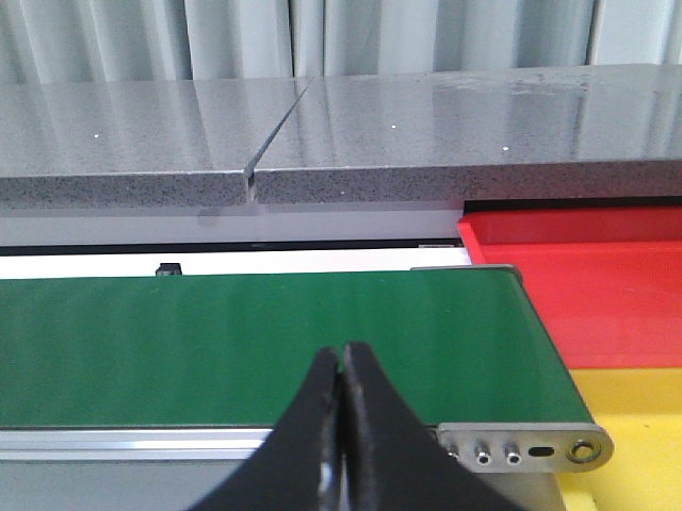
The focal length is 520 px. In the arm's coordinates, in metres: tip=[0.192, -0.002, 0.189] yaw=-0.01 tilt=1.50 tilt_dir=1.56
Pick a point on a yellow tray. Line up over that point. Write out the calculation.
Yellow tray: at (639, 415)
Spot straight below the gripper: below the picture
Error right in the picture ~ 0.176 m
Error up in the picture ~ 0.169 m
Picture right, in the arm's axes = (cos(yaw), sin(yaw)) = (cos(-0.01), sin(-0.01)) = (1.000, -0.010)
Picture up, in the arm's axes = (-sin(yaw), cos(yaw)) = (0.010, 1.000)
Move = error right * picture right + error up * picture up = 0.176 * (1.000, -0.010) + 0.169 * (0.010, 1.000) = (0.178, 0.167) m
Goal = tip + move = (0.192, -0.002) + (0.178, 0.167) = (0.370, 0.165) m
Length of the move = sqrt(0.178**2 + 0.167**2) = 0.244 m
Lined up before the move (within 0.02 m)? 0.244 >= 0.02, so no
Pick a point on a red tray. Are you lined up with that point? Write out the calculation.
Red tray: at (597, 277)
Spot straight below the gripper: below the picture
Error right in the picture ~ 0.227 m
Error up in the picture ~ 0.346 m
Picture right, in the arm's axes = (cos(yaw), sin(yaw)) = (cos(-0.01), sin(-0.01)) = (1.000, -0.010)
Picture up, in the arm's axes = (-sin(yaw), cos(yaw)) = (0.010, 1.000)
Move = error right * picture right + error up * picture up = 0.227 * (1.000, -0.010) + 0.346 * (0.010, 1.000) = (0.230, 0.344) m
Goal = tip + move = (0.192, -0.002) + (0.230, 0.344) = (0.422, 0.342) m
Length of the move = sqrt(0.230**2 + 0.344**2) = 0.414 m
Lined up (within 0.02 m)? 0.414 >= 0.02, so no
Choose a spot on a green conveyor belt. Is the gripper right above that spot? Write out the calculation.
Green conveyor belt: at (265, 341)
Spot straight below the gripper: below the picture
Error right in the picture ~ -0.055 m
Error up in the picture ~ 0.171 m
Picture right, in the arm's axes = (cos(yaw), sin(yaw)) = (cos(-0.01), sin(-0.01)) = (1.000, -0.010)
Picture up, in the arm's axes = (-sin(yaw), cos(yaw)) = (0.010, 1.000)
Move = error right * picture right + error up * picture up = -0.055 * (1.000, -0.010) + 0.171 * (0.010, 1.000) = (-0.053, 0.172) m
Goal = tip + move = (0.192, -0.002) + (-0.053, 0.172) = (0.139, 0.170) m
Length of the move = sqrt((-0.053)**2 + 0.172**2) = 0.180 m
Lined up (within 0.02 m)? 0.180 >= 0.02, so no
